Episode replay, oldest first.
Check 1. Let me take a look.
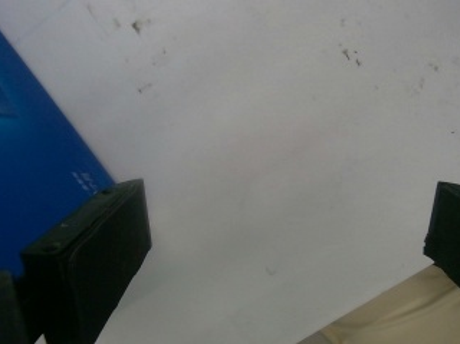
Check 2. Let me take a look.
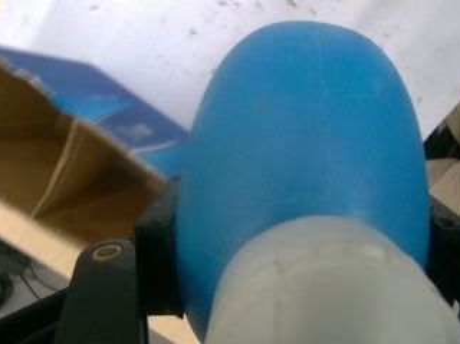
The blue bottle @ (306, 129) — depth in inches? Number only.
2.7
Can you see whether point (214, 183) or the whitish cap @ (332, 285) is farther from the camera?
point (214, 183)
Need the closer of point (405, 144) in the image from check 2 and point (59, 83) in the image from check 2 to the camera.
point (405, 144) in the image from check 2
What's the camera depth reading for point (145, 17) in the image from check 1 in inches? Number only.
8.7
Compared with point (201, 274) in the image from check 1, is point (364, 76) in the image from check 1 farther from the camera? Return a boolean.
False
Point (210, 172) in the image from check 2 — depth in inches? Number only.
2.9
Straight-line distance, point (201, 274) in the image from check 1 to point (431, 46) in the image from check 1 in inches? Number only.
9.2
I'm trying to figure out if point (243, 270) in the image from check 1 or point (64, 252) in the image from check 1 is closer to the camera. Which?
point (64, 252) in the image from check 1
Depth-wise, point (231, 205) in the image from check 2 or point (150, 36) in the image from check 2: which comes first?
point (231, 205) in the image from check 2
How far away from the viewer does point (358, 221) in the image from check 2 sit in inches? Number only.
2.4
